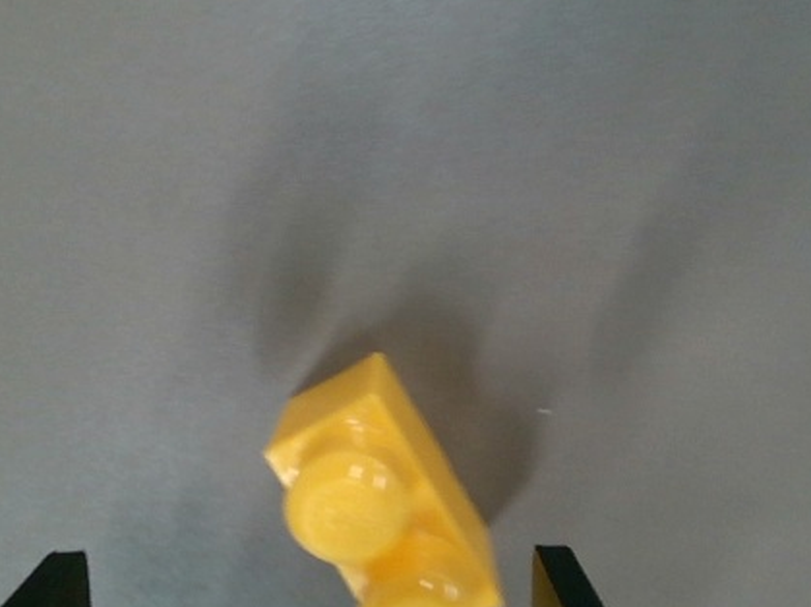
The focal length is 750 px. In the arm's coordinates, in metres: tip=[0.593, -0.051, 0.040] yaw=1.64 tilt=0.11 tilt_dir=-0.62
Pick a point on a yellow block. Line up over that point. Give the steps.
Yellow block: at (384, 536)
Going straight down, the gripper lands at: (315, 564)
Gap right in the picture: about 0.016 m
Gap up in the picture: about 0.008 m
Picture right, in the arm's axes = (cos(yaw), sin(yaw)) = (cos(1.64), sin(1.64)) = (-0.069, 0.998)
Picture up, in the arm's axes = (-sin(yaw), cos(yaw)) = (-0.998, -0.069)
Move = gap right * picture right + gap up * picture up = 0.016 * (-0.069, 0.998) + 0.008 * (-0.998, -0.069) = (-0.009, 0.015) m
New position = tip + move = (0.593, -0.051) + (-0.009, 0.015) = (0.584, -0.036) m
Distance to move = sqrt((-0.009)^2 + 0.015^2) = 0.017 m
Lined up before moving (within 0.02 m)? 0.017 < 0.02, so yes
